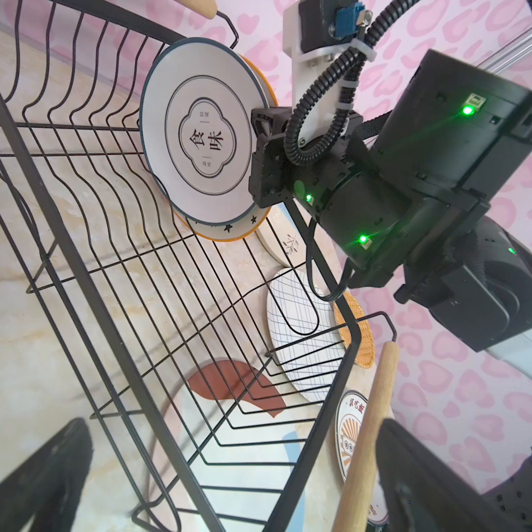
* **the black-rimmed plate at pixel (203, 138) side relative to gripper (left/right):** left
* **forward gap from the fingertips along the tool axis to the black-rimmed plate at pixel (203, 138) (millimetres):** 349
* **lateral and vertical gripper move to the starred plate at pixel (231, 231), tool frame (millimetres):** 6 to the right / 54 down
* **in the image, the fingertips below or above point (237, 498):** above
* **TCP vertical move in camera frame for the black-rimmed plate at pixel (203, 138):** up
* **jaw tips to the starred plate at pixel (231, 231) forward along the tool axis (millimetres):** 320
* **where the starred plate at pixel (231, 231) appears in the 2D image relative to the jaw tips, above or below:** above
